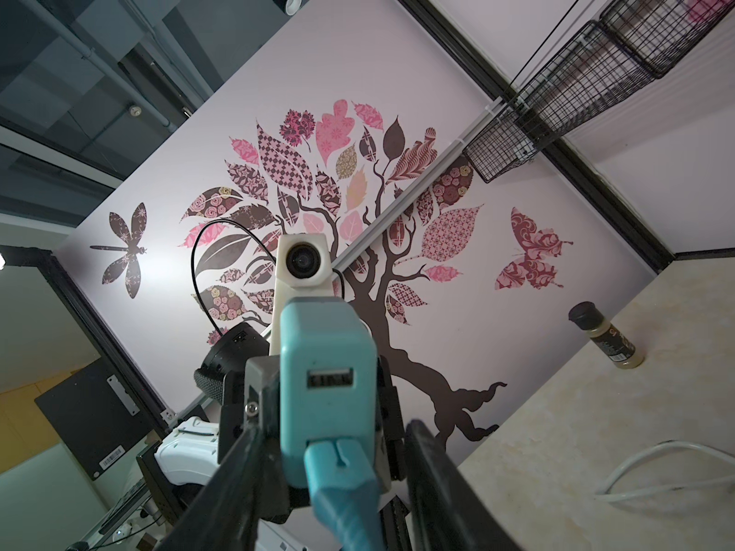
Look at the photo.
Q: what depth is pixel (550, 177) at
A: 73.5 cm
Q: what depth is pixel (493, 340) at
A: 72.8 cm
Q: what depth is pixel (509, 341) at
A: 72.9 cm
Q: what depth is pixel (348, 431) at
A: 8.4 cm
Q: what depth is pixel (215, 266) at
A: 67.5 cm
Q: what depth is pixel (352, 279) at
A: 70.8 cm
